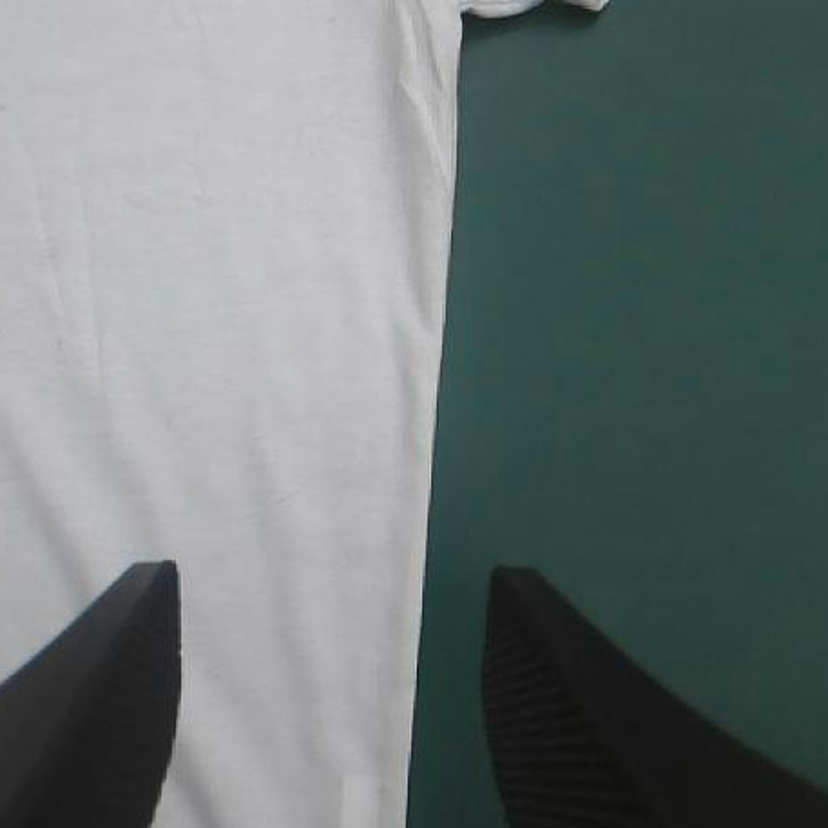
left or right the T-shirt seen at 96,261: left
